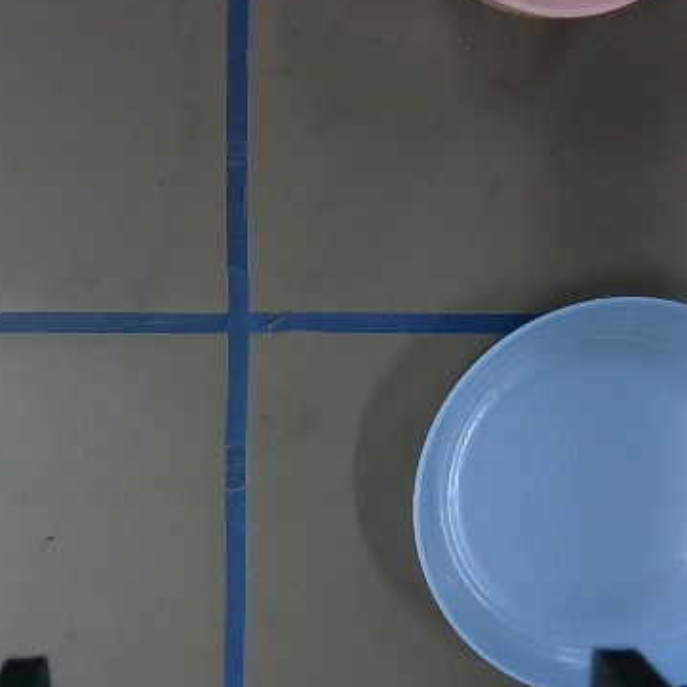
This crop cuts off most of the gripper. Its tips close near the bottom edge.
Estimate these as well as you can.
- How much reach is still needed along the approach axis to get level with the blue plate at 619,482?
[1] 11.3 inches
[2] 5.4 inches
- [1] 11.3 inches
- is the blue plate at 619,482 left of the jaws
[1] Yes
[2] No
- [2] No
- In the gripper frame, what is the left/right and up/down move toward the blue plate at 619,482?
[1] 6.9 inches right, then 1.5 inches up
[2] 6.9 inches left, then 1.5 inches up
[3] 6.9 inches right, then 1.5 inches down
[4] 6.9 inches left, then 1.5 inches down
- [3] 6.9 inches right, then 1.5 inches down
